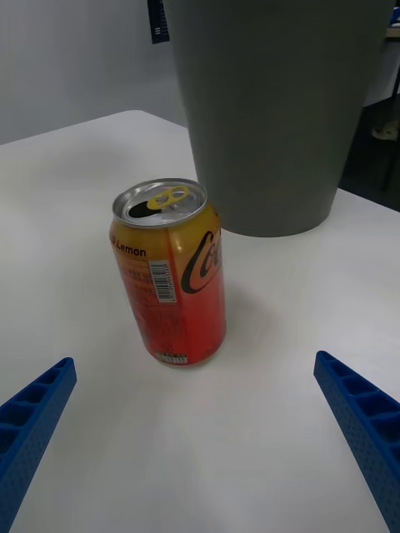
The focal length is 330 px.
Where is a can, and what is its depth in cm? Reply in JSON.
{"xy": [170, 271], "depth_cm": 17.9}
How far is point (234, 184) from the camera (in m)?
0.331
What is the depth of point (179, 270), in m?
0.180
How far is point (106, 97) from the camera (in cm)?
124.3
